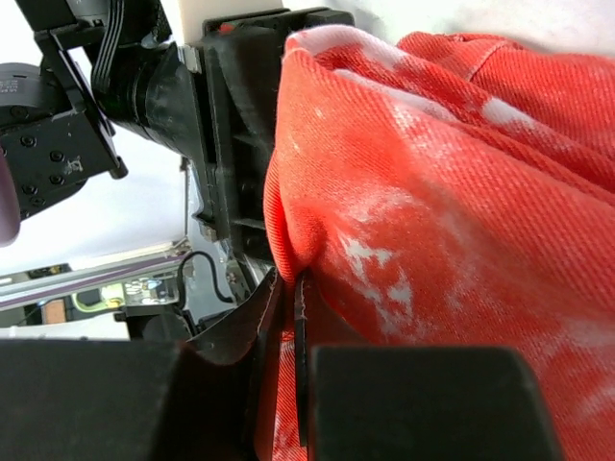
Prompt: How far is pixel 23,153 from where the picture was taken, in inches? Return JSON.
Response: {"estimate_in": 7.3}

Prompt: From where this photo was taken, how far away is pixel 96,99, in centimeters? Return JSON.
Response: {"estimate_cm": 21.4}

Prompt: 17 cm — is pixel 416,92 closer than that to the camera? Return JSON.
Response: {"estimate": true}

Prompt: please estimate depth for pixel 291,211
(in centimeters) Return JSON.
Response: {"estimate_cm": 11.7}

